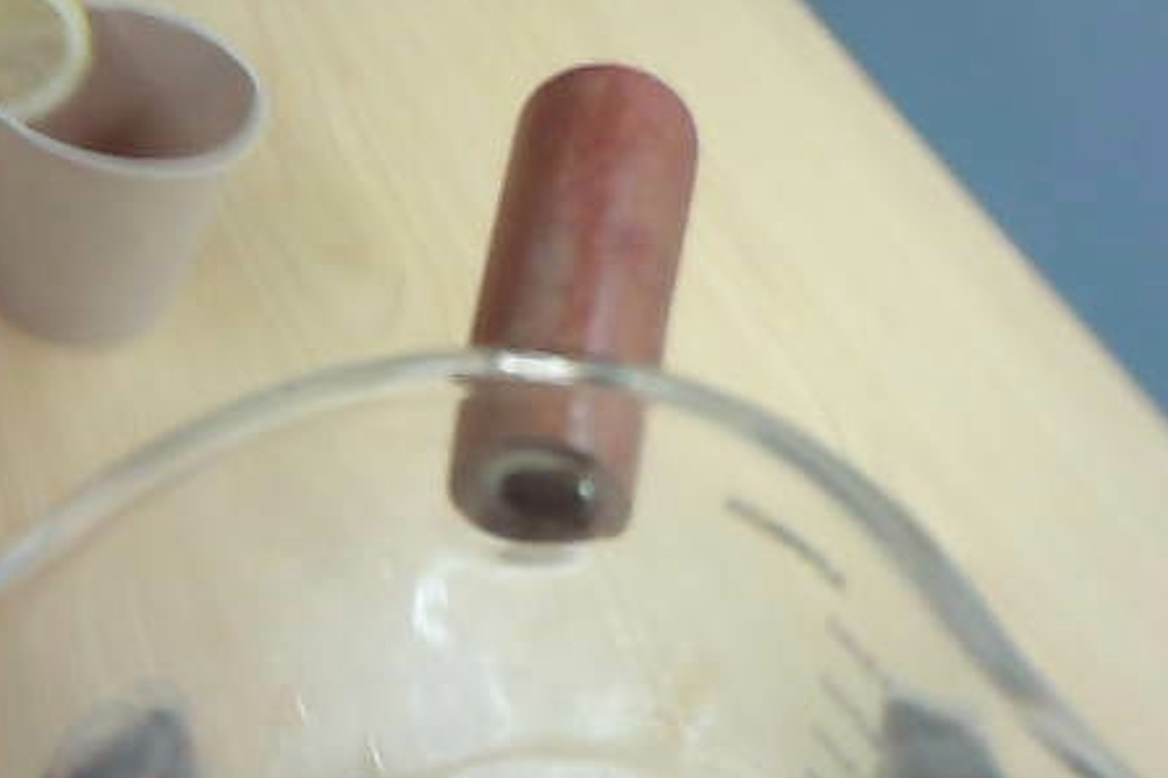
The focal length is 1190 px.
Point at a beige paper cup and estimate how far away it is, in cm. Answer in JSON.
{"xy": [103, 187], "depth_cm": 32.1}
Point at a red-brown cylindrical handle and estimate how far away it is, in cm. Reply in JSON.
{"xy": [593, 213], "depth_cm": 10.2}
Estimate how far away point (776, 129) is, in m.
0.66
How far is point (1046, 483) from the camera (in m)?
0.54
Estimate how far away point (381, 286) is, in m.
0.45
